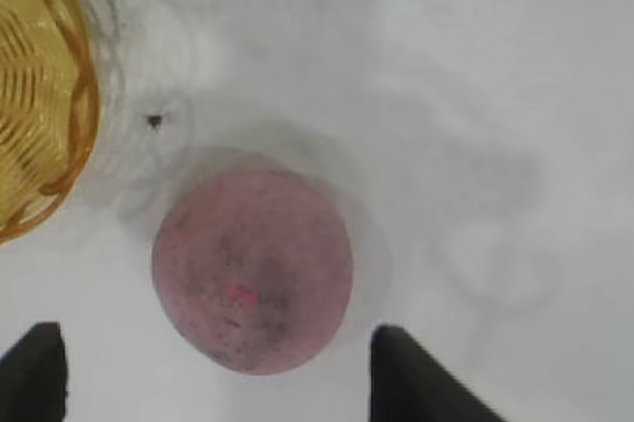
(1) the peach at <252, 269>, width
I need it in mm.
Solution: 63
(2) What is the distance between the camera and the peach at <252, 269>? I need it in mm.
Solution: 226
